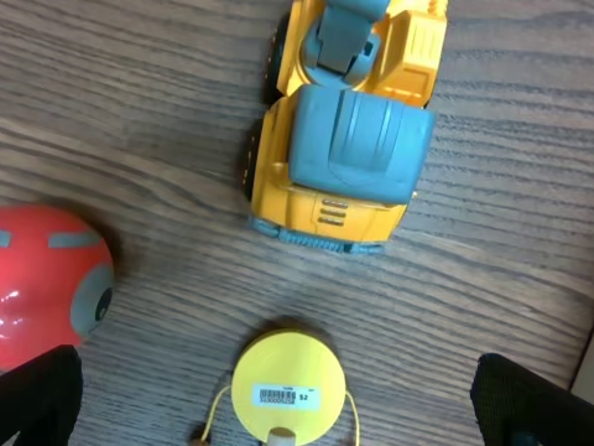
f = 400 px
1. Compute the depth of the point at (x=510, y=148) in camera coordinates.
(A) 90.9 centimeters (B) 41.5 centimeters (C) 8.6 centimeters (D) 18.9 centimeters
(D)
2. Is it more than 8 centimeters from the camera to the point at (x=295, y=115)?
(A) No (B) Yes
(B)
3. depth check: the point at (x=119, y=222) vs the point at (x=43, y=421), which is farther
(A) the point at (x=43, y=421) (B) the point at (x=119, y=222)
(B)
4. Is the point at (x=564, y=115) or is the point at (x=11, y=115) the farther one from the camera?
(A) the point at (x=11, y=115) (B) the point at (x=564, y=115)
(B)
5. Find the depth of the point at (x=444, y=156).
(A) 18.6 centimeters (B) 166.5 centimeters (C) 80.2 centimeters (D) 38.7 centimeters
(A)
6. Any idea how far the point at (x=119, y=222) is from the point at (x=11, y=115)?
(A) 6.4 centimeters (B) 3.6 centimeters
(A)
